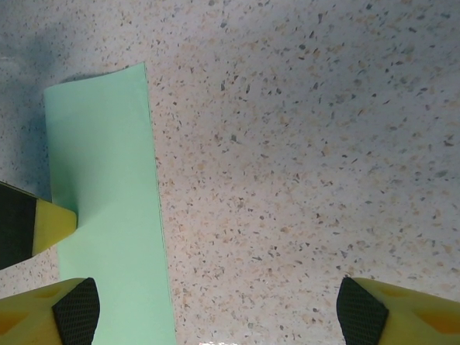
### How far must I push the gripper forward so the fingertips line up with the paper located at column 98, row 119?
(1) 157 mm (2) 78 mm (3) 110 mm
(1) 157 mm

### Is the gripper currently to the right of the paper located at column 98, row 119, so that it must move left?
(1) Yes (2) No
(1) Yes

